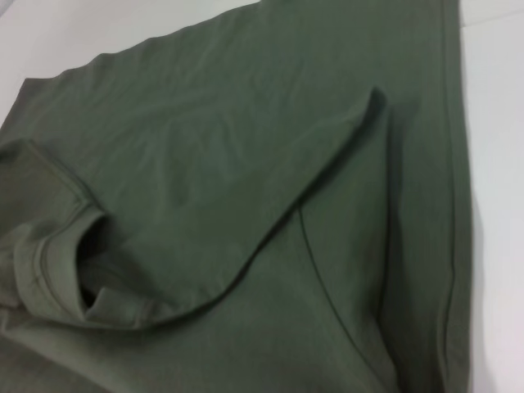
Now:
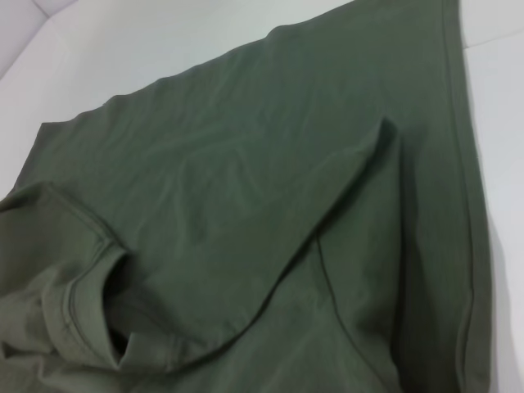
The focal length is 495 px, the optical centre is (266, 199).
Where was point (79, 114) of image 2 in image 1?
[64, 71]
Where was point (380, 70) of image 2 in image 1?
[375, 41]
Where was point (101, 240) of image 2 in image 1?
[79, 200]
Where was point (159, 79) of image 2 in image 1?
[147, 39]
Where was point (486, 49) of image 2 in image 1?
[484, 25]
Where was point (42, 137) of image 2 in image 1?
[24, 92]
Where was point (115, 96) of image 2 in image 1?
[102, 54]
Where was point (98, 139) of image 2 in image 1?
[82, 98]
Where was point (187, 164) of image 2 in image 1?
[171, 127]
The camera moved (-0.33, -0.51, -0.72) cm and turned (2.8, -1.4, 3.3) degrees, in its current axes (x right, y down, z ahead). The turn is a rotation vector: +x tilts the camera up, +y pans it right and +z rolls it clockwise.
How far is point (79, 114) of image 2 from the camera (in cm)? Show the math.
Match in image 1: (64, 71)
Lens distortion: small
Without the rotation = (64, 71) rotated by (-2.8, 1.4, -3.3) degrees = (74, 109)
Parallax in x = 74 − 79 = -5 px, too small to triangulate
Depth ≈ 64.8 cm
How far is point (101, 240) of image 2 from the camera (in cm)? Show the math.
Match in image 1: (79, 200)
Lens distortion: small
Without the rotation = (79, 200) rotated by (-2.8, 1.4, -3.3) degrees = (93, 234)
Parallax in x = 93 − 101 = -8 px, too small to triangulate
Depth ≈ 42.5 cm
